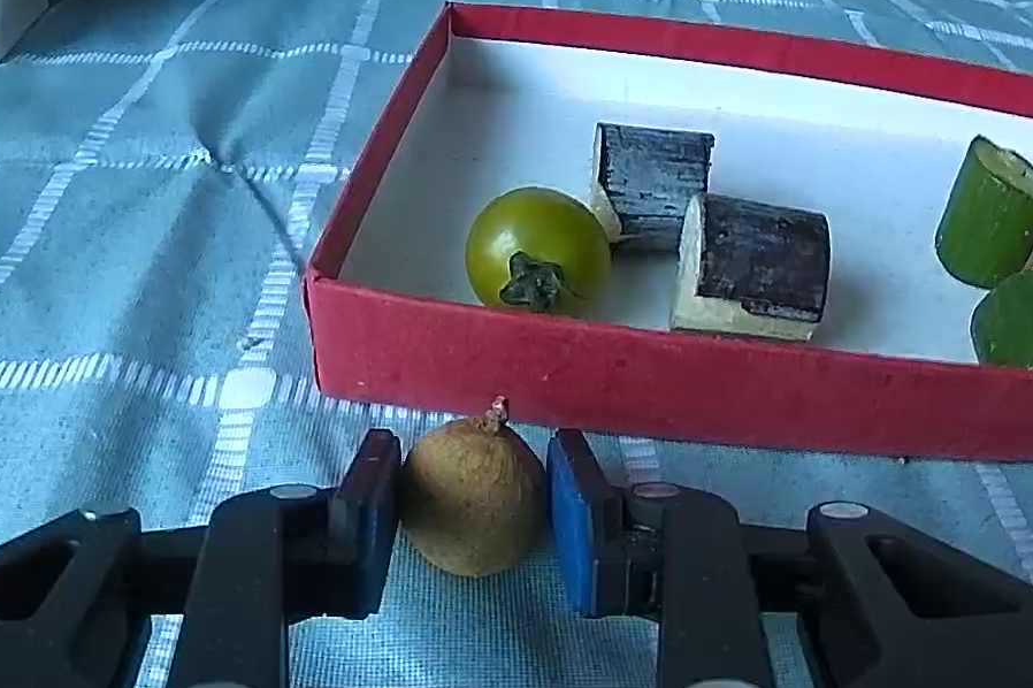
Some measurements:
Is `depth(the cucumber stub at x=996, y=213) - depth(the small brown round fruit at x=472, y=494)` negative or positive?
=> positive
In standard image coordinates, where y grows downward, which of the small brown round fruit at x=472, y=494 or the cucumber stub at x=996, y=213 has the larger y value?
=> the small brown round fruit
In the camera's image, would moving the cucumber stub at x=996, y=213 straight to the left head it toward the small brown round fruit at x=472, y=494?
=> yes
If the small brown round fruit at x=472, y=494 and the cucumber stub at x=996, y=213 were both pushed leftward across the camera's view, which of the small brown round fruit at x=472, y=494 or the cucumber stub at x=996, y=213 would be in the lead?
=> the small brown round fruit
